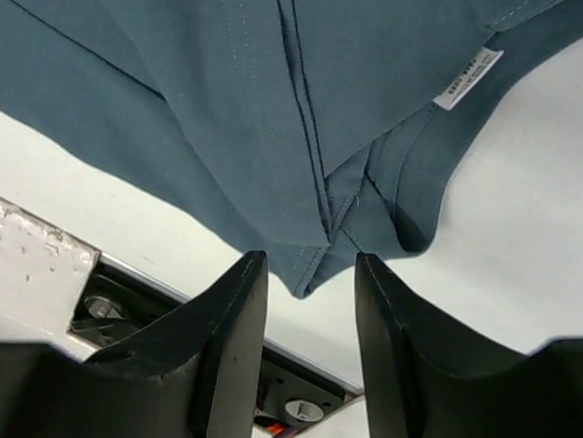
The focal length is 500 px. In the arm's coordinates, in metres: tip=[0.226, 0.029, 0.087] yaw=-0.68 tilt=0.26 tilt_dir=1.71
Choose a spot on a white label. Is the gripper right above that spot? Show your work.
White label: pixel (485, 60)
Going straight down, the gripper lands at: (348, 122)
Gap right in the picture ≈ 0.049 m
Gap up in the picture ≈ 0.032 m
Picture right, in the arm's axes = (cos(yaw), sin(yaw)) = (cos(-0.68), sin(-0.68)) = (0.778, -0.629)
Picture up, in the arm's axes = (-sin(yaw), cos(yaw)) = (0.629, 0.778)
Move = gap right × picture right + gap up × picture up = 0.049 × (0.778, -0.629) + 0.032 × (0.629, 0.778) = (0.058, -0.006) m
Target = tip + move = (0.226, 0.029) + (0.058, -0.006) = (0.284, 0.023) m
Distance to move = √(0.058² + (-0.006)²) = 0.058 m
Lined up (within 0.02 m)? 0.058 ≥ 0.02, so no
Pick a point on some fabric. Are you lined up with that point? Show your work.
Fabric: pixel (241, 50)
Going straight down, the gripper lands at: (348, 122)
Gap right in the picture ≈ -0.044 m
Gap up in the picture ≈ 0.027 m
Picture right, in the arm's axes = (cos(yaw), sin(yaw)) = (cos(-0.68), sin(-0.68)) = (0.778, -0.629)
Picture up, in the arm's axes = (-sin(yaw), cos(yaw)) = (0.629, 0.778)
Move = gap right × picture right + gap up × picture up = -0.044 × (0.778, -0.629) + 0.027 × (0.629, 0.778) = (-0.017, 0.049) m
Target = tip + move = (0.226, 0.029) + (-0.017, 0.049) = (0.209, 0.078) m
Distance to move = √((-0.017)² + 0.049²) = 0.052 m
Lined up (within 0.02 m)? 0.052 ≥ 0.02, so no
